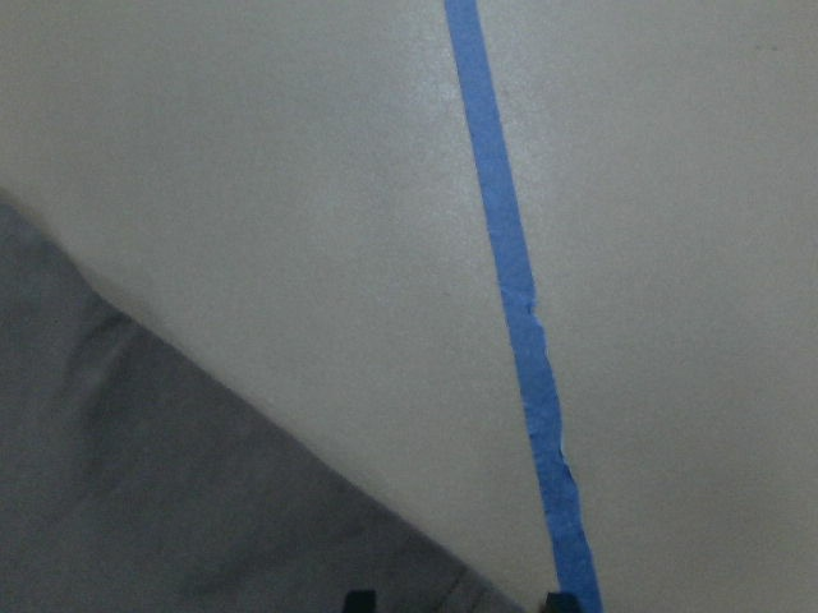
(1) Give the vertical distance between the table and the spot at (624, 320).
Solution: 0 millimeters
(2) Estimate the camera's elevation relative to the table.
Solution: 173 millimeters
